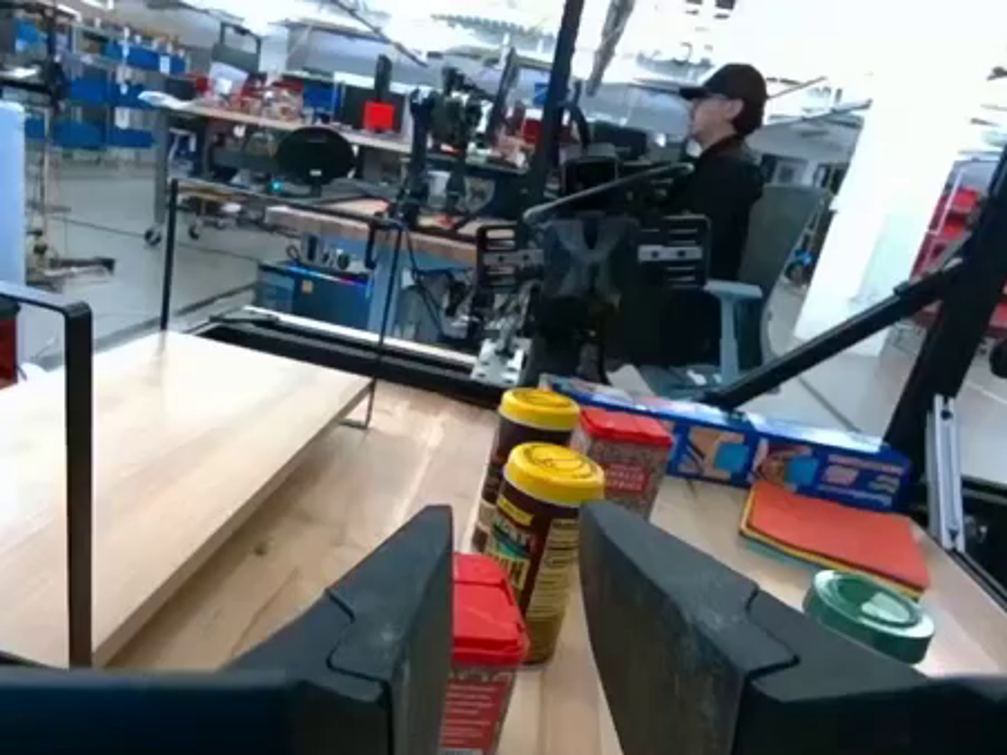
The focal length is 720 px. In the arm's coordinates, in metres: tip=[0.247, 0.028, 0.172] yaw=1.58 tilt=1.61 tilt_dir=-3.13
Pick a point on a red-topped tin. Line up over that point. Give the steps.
Red-topped tin: pixel (486, 624)
Going straight down, the gripper lands: below the image
Offset right in the image ~ 0.022 m
Offset up in the image ~ 0.132 m
Image right, in the arm's axes = (cos(yaw), sin(yaw)) = (cos(1.58), sin(1.58)) = (-0.009, 1.000)
Image up, in the arm's axes = (-sin(yaw), cos(yaw)) = (-1.000, -0.009)
Move = offset right * image right + offset up * image up = 0.022 * (-0.009, 1.000) + 0.132 * (-1.000, -0.009) = (-0.132, 0.021) m
Goal = tip + move = (0.247, 0.028) + (-0.132, 0.021) = (0.115, 0.049) m
Distance to move = sqrt((-0.132)**2 + 0.021**2) = 0.134 m
Lined up before the move (within 0.02 m)? 0.134 >= 0.02, so no
